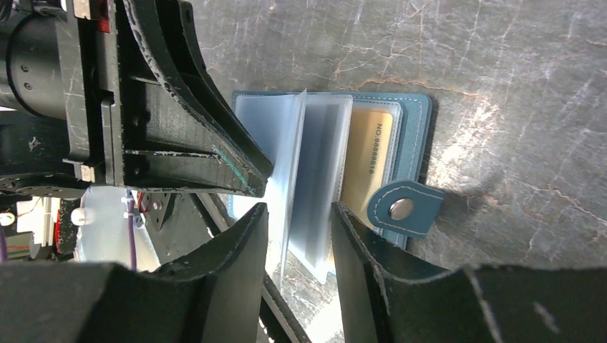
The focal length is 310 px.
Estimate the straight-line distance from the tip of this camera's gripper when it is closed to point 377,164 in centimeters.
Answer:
4.4

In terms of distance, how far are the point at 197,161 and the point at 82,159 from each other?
5.7cm

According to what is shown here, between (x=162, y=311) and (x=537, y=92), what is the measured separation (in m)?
0.138

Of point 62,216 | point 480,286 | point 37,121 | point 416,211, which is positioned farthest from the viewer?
point 62,216

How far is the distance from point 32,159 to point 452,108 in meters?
0.364

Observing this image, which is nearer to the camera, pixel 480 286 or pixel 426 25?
pixel 480 286

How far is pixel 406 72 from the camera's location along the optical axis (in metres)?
0.151

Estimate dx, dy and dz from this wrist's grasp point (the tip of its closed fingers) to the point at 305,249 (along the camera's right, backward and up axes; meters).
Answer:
(0.003, -0.032, -0.028)

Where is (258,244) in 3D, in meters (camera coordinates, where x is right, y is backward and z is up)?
(-0.015, -0.108, -0.025)

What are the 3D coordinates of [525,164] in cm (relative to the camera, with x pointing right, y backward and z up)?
(8.6, -11.7, 0.3)

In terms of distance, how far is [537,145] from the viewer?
0.376 feet

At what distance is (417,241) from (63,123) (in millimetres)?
359

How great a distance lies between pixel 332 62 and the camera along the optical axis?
0.603 ft

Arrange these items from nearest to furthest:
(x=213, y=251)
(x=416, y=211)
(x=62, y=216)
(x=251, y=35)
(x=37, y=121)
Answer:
(x=213, y=251) → (x=416, y=211) → (x=251, y=35) → (x=37, y=121) → (x=62, y=216)

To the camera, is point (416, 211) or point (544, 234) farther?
point (416, 211)

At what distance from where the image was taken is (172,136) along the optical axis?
0.171 m

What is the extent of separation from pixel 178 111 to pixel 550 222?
0.173 m

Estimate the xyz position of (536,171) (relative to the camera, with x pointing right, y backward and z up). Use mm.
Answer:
(88, -115, 0)

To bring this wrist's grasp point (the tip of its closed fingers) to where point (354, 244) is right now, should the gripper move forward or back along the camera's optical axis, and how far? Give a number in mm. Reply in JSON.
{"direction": "back", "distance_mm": 59}

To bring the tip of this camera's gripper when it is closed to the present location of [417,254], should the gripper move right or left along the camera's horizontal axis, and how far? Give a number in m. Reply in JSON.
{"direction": "right", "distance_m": 0.057}

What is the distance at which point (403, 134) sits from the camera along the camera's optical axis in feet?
0.477

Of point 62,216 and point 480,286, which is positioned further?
point 62,216

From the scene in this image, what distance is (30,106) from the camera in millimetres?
165

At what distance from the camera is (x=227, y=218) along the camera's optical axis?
280mm

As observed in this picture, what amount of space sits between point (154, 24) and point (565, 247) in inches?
7.63

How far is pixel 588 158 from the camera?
0.105m

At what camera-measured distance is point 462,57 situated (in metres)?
0.132
